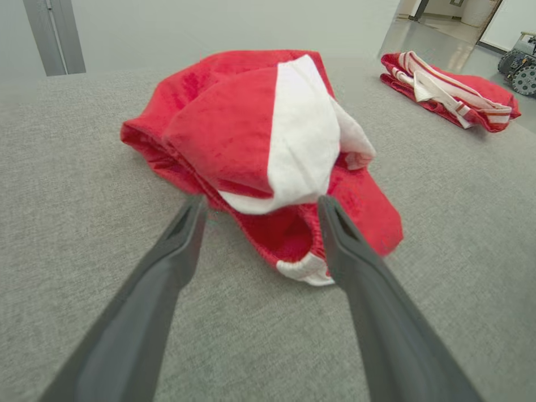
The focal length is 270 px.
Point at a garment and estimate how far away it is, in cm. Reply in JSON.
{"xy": [461, 97], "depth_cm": 35.9}
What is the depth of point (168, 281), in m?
0.07
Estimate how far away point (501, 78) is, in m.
2.10
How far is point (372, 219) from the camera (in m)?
0.16
